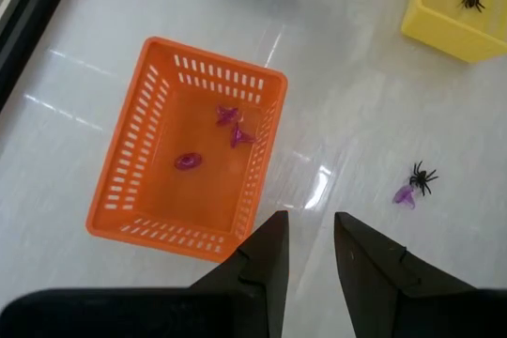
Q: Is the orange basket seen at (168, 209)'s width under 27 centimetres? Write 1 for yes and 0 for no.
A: 1
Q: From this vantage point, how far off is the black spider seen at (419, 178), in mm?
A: 308
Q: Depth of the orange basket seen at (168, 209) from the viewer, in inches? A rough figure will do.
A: 11
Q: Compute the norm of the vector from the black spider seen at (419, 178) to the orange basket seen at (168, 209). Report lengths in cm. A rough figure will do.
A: 24
